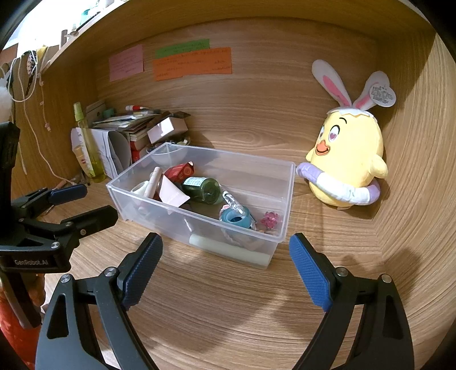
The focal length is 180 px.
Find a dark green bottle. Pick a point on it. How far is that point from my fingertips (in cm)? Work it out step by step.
Where the fingertips would meet: pixel (226, 237), depth ≈ 12.9 cm
Dark green bottle: pixel (201, 189), depth ≈ 26.0 cm
Forward = object depth - fingertip depth = 26.0 - 12.9 = 13.1 cm
Right of the fingertips ≈ -3.5 cm
Down from the fingertips ≈ -3.6 cm
Distance = √(forward² + right² + down²) = √(13.1² + (-3.5)² + (-3.6)²) = 14.0 cm
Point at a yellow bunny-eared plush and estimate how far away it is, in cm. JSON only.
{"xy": [347, 150], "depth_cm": 20.8}
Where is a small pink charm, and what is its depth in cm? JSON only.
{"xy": [270, 220], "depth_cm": 26.0}
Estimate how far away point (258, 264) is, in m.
0.200
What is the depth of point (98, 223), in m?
0.112
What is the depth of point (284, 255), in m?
0.218
